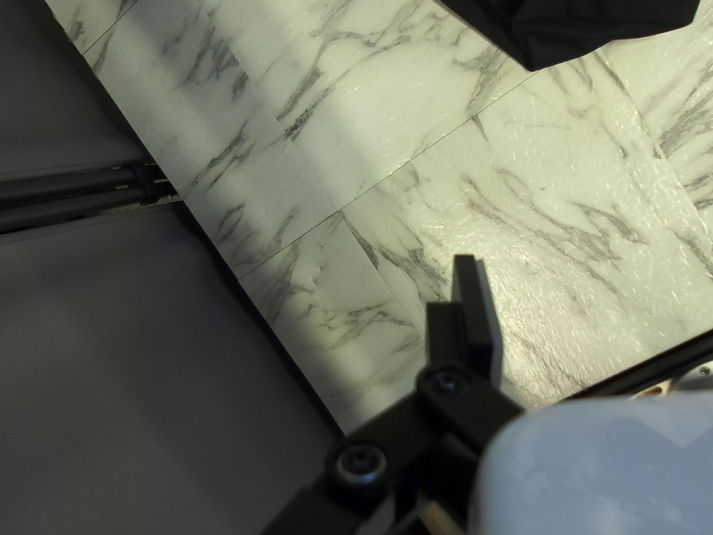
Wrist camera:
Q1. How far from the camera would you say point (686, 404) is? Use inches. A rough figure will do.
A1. about 3 in

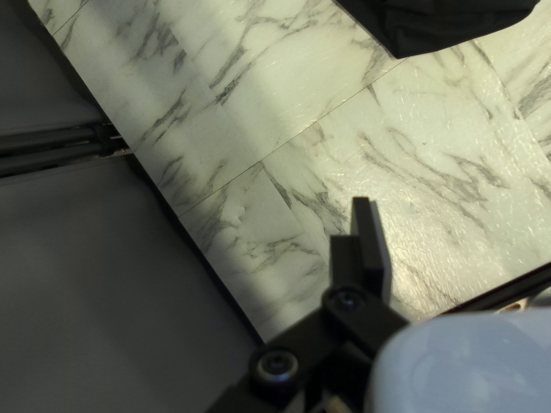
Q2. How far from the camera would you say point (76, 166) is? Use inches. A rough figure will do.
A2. about 23 in

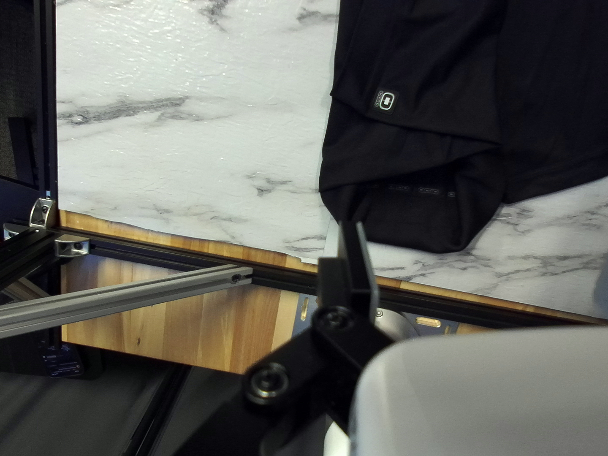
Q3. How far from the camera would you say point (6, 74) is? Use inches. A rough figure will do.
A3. about 53 in

